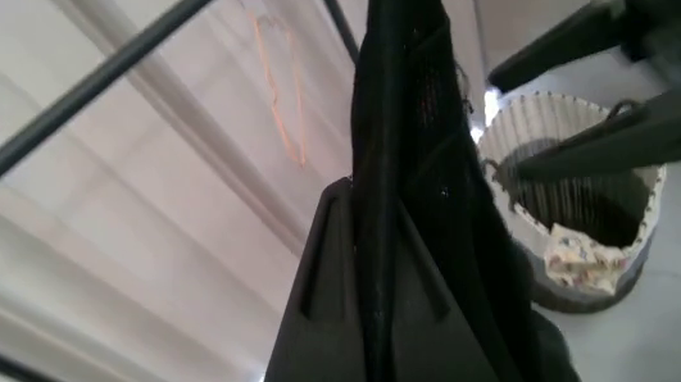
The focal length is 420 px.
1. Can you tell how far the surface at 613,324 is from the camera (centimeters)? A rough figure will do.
Around 106 centimeters.
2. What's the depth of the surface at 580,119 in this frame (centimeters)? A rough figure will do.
I'd estimate 105 centimeters.
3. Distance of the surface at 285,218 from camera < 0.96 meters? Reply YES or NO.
NO.
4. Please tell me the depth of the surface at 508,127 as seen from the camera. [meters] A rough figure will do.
Maybe 1.08 meters.
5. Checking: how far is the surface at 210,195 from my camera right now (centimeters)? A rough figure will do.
Depth: 103 centimeters.
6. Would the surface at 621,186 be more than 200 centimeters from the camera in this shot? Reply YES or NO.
NO.
